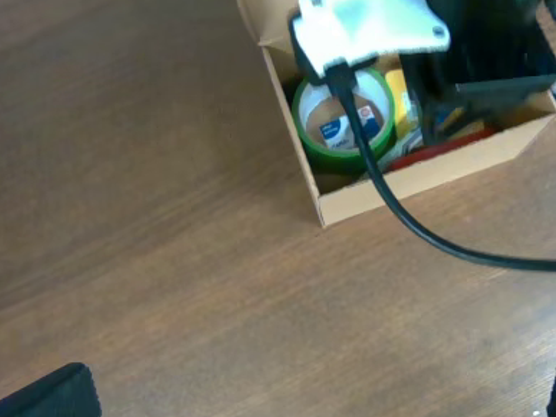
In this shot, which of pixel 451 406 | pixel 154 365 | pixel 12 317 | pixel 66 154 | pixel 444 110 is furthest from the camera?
pixel 66 154

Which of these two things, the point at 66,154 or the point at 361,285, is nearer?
the point at 361,285

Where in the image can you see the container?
[358, 199]

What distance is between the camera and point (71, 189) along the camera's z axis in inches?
18.91

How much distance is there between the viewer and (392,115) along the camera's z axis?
390 mm

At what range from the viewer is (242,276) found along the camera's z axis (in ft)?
1.416

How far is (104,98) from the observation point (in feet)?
1.635

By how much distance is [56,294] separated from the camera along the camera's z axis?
0.457 meters

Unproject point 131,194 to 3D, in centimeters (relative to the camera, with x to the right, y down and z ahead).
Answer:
(-13.9, -1.3, 46.8)

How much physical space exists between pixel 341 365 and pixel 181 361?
5.59 inches

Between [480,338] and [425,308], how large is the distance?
2.09 inches

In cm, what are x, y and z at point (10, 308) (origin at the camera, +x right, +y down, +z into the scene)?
(-24.8, 9.4, 46.1)

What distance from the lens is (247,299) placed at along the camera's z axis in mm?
426

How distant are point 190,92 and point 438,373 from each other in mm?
356

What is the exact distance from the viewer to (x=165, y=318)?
1.425 ft

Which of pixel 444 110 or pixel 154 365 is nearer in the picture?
pixel 444 110

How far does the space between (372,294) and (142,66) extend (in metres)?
0.326

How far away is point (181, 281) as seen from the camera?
0.440 m
